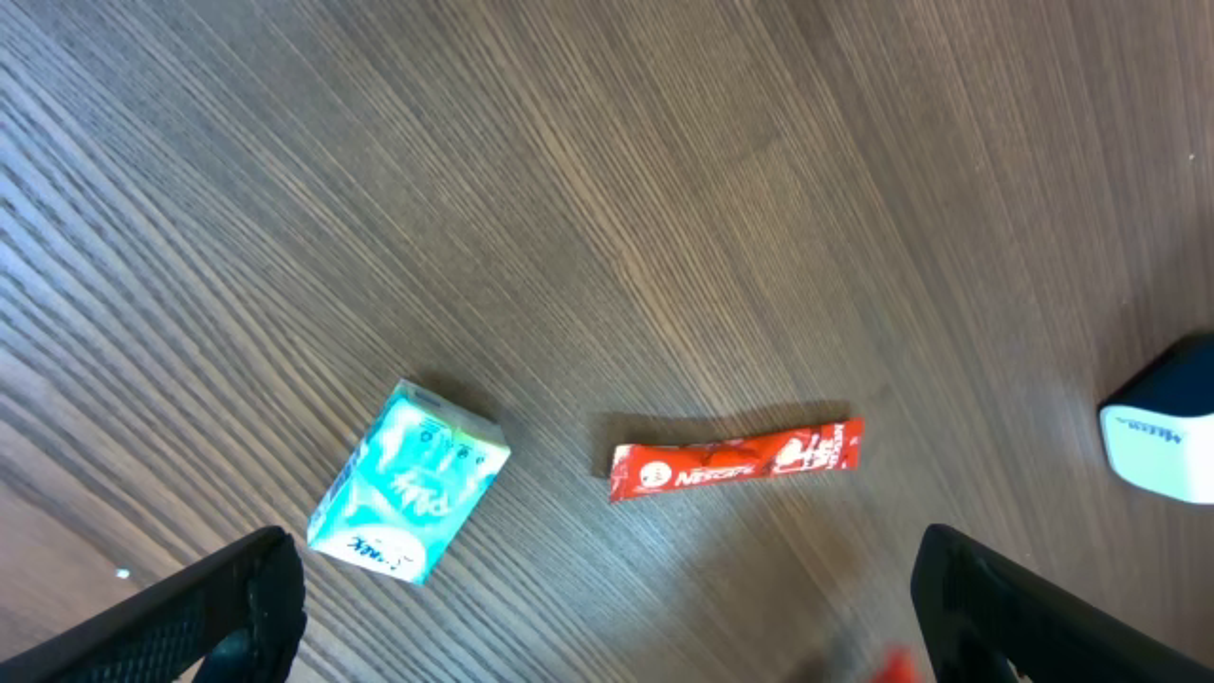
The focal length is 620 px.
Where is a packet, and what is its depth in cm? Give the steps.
Position in the image: (431, 452)
Edges: (358, 564), (461, 409)
Size in pixels = sqrt((461 - 358)^2 + (564 - 409)^2) = 186 px
Actual size: about 7.4 cm
Depth = focal length * actual size / size in pixels = 620 * 7.4 / 186 = 24.7 cm
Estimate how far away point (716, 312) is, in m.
0.301
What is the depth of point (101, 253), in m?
0.209
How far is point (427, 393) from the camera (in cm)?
26.0
